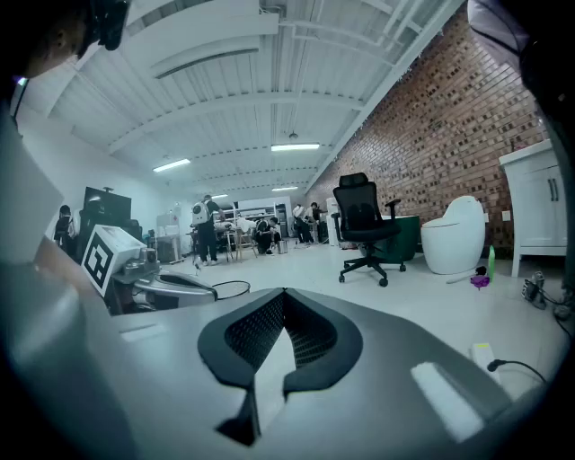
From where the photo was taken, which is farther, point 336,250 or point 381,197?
point 336,250

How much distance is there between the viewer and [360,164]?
2491mm

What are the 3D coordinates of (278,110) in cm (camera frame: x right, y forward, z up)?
(-17.6, 225.1, 231.7)

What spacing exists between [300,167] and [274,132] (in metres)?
2.173

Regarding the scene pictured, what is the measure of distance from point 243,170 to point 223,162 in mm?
891

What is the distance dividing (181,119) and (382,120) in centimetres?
361.2

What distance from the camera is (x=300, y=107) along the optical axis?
2.202m

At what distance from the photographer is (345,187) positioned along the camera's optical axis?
1.551 metres

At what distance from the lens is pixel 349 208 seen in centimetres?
146.0

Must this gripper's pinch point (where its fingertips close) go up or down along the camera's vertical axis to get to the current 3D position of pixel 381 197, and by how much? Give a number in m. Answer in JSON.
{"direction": "up", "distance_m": 0.540}

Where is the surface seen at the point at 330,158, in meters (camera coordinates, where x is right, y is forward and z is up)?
(1.279, 3.754, 2.000)

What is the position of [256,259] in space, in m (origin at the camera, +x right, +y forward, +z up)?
(-0.683, 2.877, -0.751)

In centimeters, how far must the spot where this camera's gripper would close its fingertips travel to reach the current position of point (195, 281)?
14.9

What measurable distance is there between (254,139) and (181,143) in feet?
6.158

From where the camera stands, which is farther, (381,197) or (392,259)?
(381,197)

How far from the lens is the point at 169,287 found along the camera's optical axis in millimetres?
128

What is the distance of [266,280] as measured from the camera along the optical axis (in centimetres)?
145.2

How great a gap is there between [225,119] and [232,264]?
2.991 metres

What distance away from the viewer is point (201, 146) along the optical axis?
291.0cm

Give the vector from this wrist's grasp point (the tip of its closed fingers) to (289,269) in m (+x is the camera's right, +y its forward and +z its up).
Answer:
(0.035, 1.734, -0.565)

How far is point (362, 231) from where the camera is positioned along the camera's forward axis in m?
1.022

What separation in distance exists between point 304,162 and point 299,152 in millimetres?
702

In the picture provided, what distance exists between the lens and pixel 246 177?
4998 millimetres

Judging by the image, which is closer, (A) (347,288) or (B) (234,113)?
(A) (347,288)

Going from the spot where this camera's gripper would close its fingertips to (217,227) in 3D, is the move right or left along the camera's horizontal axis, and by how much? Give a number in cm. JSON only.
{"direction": "left", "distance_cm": 155.2}

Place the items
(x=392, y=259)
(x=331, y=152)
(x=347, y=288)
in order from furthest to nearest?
(x=331, y=152)
(x=392, y=259)
(x=347, y=288)

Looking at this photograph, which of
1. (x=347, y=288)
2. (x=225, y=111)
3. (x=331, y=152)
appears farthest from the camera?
(x=331, y=152)
